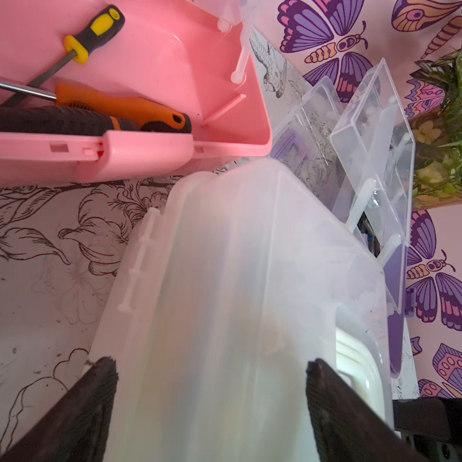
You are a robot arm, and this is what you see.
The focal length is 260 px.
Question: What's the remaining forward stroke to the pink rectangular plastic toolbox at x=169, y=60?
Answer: roughly 23.1 cm

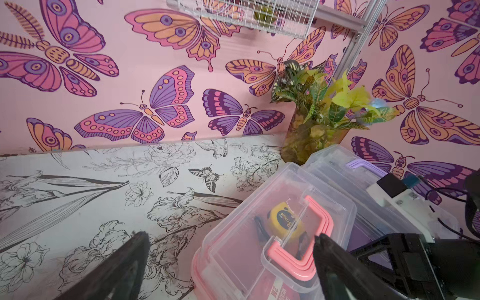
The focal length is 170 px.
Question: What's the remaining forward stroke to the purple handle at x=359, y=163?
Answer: roughly 27.0 cm

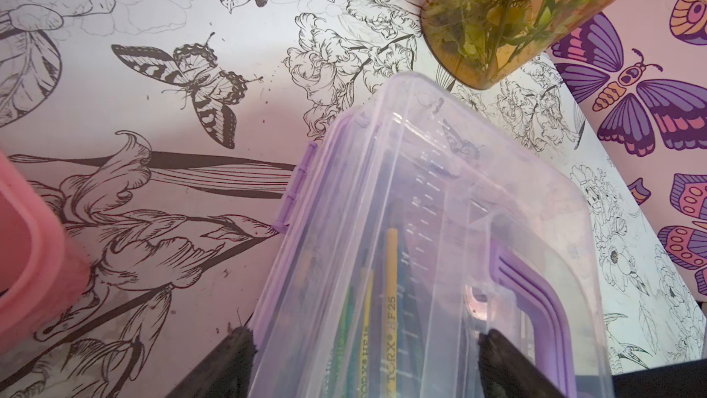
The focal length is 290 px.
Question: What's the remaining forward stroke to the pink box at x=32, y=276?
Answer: roughly 0.8 cm

